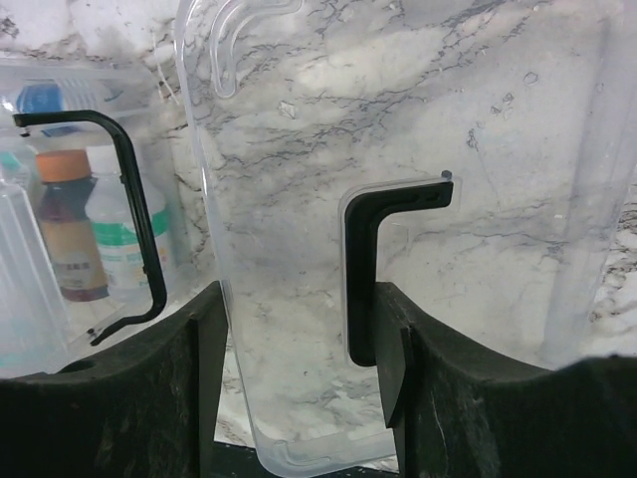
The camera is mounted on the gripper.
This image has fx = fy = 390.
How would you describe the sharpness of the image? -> Slightly soft and grainy
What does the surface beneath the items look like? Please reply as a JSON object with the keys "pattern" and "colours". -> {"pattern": "marbled", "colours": ["white", "grey"]}
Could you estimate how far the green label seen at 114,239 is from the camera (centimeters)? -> 24.1 centimeters
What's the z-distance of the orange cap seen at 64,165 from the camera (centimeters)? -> 23.7 centimeters
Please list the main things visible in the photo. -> Clear plastic container, lid, bottles, black handle, black latch, gripper fingers
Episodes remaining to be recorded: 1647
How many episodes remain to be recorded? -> There are 1647 episodes remaining to be recorded.
